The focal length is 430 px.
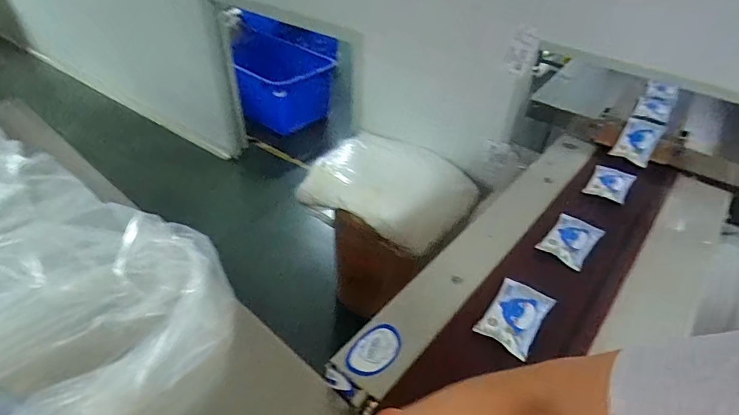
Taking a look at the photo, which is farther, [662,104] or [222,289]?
[662,104]

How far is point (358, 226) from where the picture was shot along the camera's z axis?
1382mm

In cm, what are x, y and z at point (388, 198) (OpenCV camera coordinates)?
(6.0, -2.9, 136.0)

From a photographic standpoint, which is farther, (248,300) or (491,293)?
(248,300)

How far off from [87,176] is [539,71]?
3.995 ft

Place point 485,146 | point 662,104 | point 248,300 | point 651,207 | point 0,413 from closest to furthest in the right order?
point 0,413
point 651,207
point 662,104
point 485,146
point 248,300

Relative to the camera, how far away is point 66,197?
1.010m

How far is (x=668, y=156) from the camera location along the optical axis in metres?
1.041

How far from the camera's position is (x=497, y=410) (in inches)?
15.91

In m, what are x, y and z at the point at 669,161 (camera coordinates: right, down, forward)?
(0.728, -0.111, 1.043)

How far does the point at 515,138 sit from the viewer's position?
54.44 inches

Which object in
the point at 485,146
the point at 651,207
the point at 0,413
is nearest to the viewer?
the point at 0,413

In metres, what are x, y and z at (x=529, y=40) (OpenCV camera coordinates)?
(0.424, -0.443, 1.140)

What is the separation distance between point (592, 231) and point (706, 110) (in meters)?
0.505

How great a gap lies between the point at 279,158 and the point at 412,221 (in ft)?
4.683

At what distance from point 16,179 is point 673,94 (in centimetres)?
168.5

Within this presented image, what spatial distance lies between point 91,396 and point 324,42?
2.493m

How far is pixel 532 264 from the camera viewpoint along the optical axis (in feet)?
2.705

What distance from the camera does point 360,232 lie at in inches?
55.26

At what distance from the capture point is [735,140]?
3.482 ft

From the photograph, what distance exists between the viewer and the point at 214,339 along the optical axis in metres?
0.765

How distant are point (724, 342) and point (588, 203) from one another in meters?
0.845

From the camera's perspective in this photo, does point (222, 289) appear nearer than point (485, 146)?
Yes
